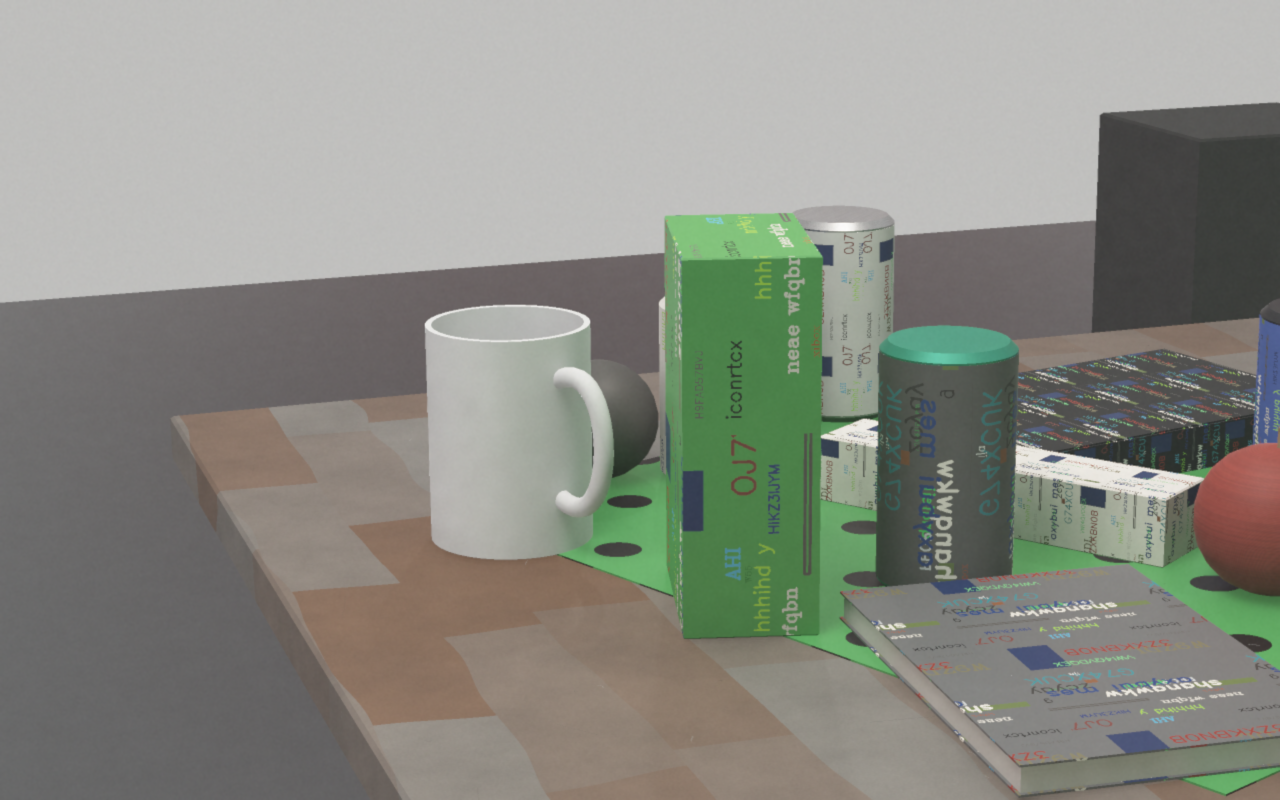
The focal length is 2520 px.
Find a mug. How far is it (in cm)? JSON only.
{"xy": [514, 431], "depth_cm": 125.1}
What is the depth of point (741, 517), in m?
1.139
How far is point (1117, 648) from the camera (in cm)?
109.7
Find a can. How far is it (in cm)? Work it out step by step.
Position in the image: (946, 455)
Endpoints: (945, 580), (949, 326)
Size in pixels = √((949 - 945)² + (580 - 326)²) = 254 px
Real size ≈ 12.2 cm
Distance from the camera = focal length · real size / size in pixels = 2520 · 12.2 / 254 = 121.0 cm
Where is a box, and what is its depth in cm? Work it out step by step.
Position in the image: (743, 424)
Endpoints: (743, 214), (746, 636)
Size in pixels = √((746 - 743)² + (636 - 214)²) = 422 px
Real size ≈ 19.9 cm
Distance from the camera = focal length · real size / size in pixels = 2520 · 19.9 / 422 = 118.8 cm
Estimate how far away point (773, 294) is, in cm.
111.4
